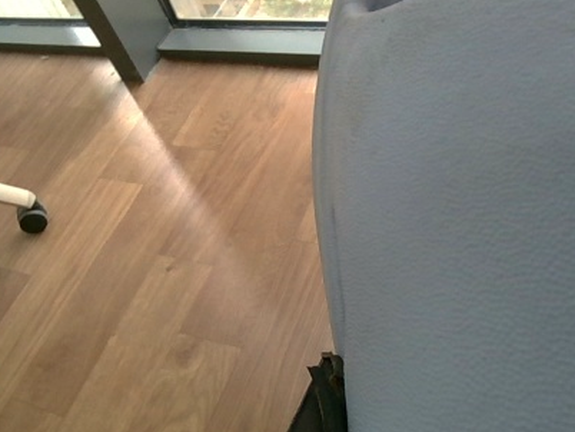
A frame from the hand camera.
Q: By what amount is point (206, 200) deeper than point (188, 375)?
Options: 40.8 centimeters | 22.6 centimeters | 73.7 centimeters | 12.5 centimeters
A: 22.6 centimeters
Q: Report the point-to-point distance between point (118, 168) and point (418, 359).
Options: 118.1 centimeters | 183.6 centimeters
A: 118.1 centimeters
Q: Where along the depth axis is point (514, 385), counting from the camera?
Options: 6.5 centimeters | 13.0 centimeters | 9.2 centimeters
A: 6.5 centimeters
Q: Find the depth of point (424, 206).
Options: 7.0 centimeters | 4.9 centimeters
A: 7.0 centimeters
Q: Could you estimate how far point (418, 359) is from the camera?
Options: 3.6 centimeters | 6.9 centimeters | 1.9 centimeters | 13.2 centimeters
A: 6.9 centimeters
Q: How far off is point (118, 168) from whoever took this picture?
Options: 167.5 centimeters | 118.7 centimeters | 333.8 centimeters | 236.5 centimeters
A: 118.7 centimeters
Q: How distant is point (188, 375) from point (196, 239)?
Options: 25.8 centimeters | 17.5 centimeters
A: 25.8 centimeters
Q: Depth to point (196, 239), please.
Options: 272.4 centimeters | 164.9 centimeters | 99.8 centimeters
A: 99.8 centimeters
